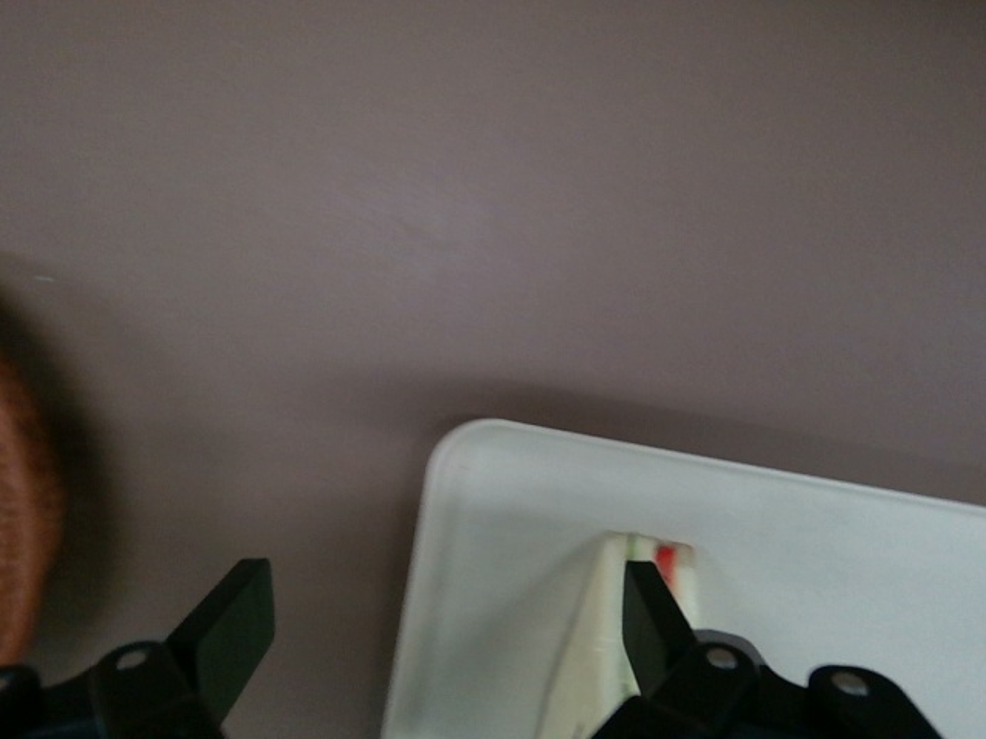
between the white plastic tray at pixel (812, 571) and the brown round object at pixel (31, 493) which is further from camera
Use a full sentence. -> In this photo, of the white plastic tray at pixel (812, 571) and the brown round object at pixel (31, 493), the more distant one is the white plastic tray.
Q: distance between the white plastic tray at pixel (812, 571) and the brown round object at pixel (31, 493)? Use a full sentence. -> The vector from the white plastic tray at pixel (812, 571) to the brown round object at pixel (31, 493) has a length of 0.396m.
